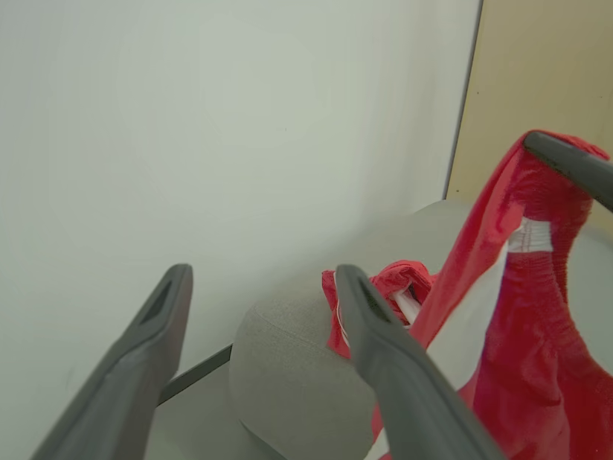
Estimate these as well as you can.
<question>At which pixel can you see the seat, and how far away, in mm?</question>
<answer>(286,361), 581 millimeters</answer>
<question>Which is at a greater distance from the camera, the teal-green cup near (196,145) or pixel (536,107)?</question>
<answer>not in frame</answer>
